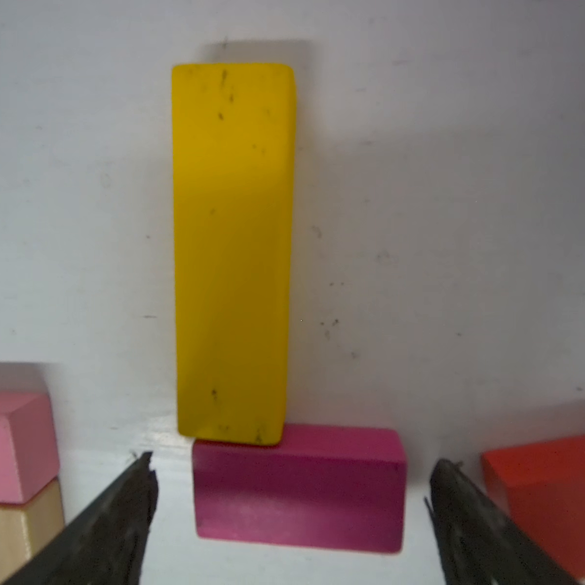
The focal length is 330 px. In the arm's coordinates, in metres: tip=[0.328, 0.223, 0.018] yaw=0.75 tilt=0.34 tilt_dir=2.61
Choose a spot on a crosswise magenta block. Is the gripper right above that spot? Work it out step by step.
Crosswise magenta block: at (298, 505)
Spot straight below the gripper: (299, 481)
Offset right in the picture ≈ 0.000 m
Offset up in the picture ≈ -0.006 m
Picture right, in the arm's axes = (cos(yaw), sin(yaw)) = (cos(0.75), sin(0.75)) = (0.732, 0.682)
Picture up, in the arm's axes = (-sin(yaw), cos(yaw)) = (-0.682, 0.732)
Move = offset right × picture right + offset up × picture up = 0.000 × (0.732, 0.682) + (-0.006) × (-0.682, 0.732) = (0.004, -0.004) m
Goal = tip + move = (0.328, 0.223) + (0.004, -0.004) = (0.332, 0.219) m
Length of the move = √(0.004² + (-0.004)²) = 0.006 m
Lined up (within 0.02 m)? 0.006 < 0.02, so yes
